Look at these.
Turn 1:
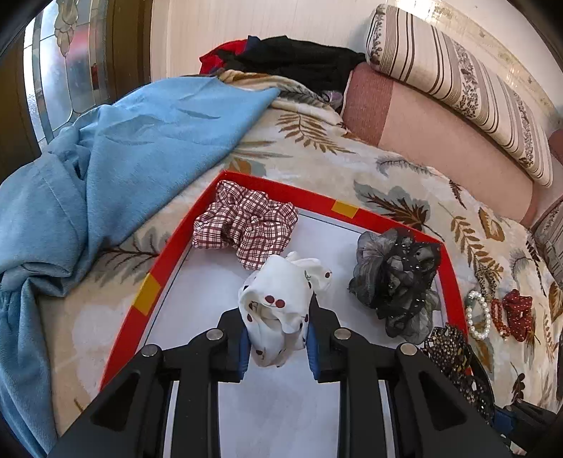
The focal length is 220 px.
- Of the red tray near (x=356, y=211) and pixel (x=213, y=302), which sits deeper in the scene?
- The red tray near (x=356, y=211) is further.
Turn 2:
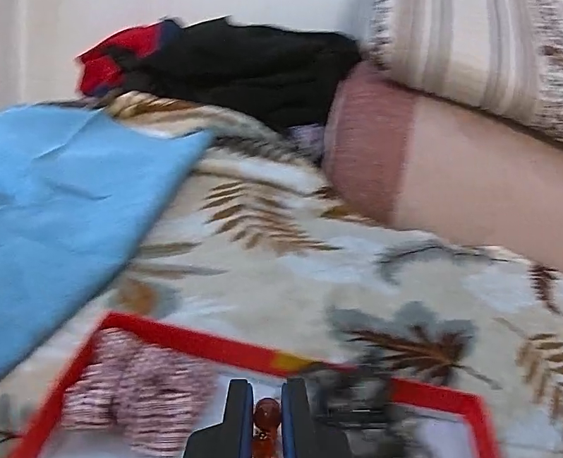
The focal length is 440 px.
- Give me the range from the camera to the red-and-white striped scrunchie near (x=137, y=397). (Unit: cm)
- 20.3cm.
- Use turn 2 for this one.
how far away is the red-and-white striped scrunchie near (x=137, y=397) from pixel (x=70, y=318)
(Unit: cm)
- That's roughly 12.0cm.
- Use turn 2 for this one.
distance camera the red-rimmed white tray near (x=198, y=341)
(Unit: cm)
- Maybe 26.3cm.
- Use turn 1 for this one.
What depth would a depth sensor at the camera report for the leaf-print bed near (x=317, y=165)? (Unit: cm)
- The depth is 31.1cm.
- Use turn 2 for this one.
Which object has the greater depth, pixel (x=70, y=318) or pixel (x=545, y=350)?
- pixel (x=545, y=350)
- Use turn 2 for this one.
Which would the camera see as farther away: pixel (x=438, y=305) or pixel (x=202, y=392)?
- My answer is pixel (x=438, y=305).
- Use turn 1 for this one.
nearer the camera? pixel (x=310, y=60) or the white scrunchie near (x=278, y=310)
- The white scrunchie near (x=278, y=310) is nearer the lens.
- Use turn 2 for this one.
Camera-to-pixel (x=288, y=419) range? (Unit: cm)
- 9.7cm from the camera.
